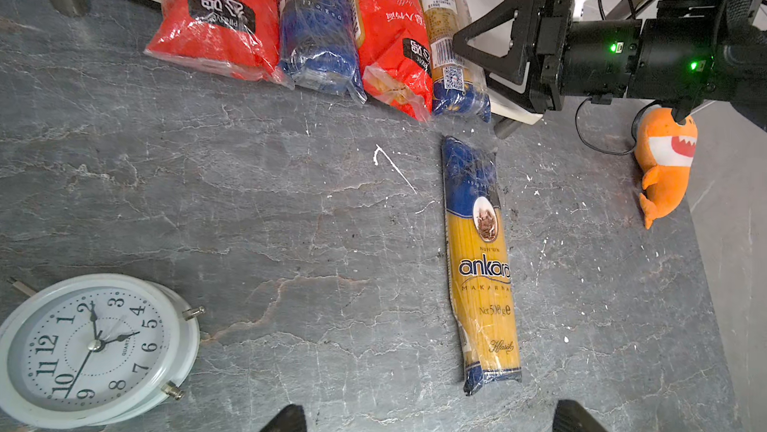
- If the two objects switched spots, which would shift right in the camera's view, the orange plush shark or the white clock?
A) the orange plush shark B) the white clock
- B) the white clock
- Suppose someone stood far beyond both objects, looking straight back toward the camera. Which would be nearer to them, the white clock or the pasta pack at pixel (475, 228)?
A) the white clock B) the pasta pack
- B) the pasta pack
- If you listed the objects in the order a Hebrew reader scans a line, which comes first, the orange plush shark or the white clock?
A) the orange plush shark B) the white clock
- A) the orange plush shark
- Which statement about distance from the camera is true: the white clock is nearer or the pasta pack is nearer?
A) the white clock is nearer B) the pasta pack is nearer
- A) the white clock is nearer
